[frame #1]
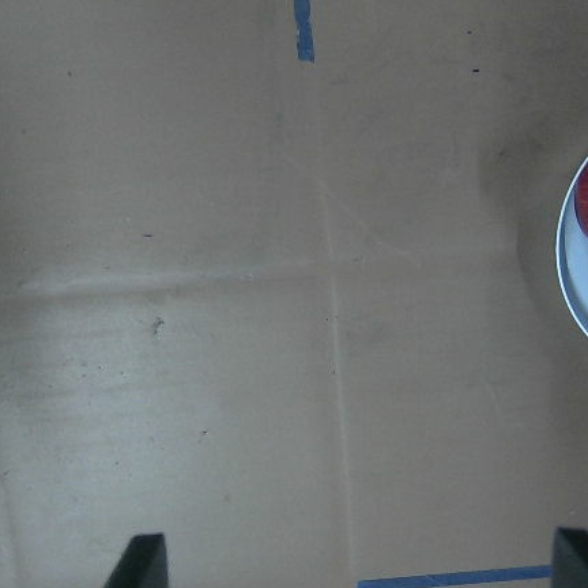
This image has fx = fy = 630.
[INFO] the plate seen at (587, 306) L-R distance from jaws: Right 173 millimeters
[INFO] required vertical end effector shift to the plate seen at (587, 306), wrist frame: Up 39 millimeters
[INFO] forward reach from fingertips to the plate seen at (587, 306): 272 millimeters
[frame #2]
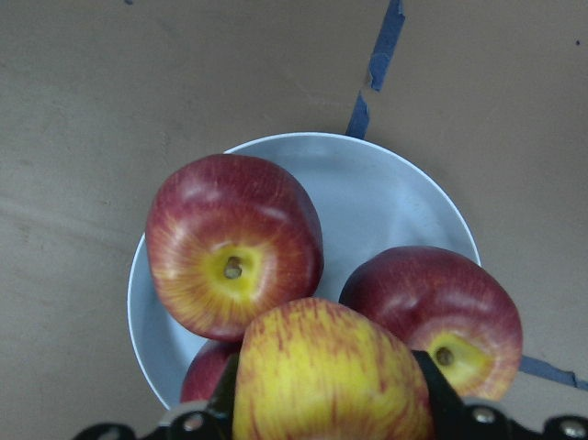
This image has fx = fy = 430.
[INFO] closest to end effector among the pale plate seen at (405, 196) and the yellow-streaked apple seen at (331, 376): The yellow-streaked apple
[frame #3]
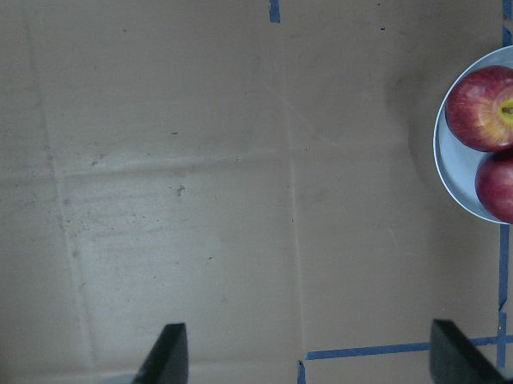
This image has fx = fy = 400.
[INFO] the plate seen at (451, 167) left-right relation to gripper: Right
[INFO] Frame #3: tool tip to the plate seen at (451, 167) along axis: 269 millimeters
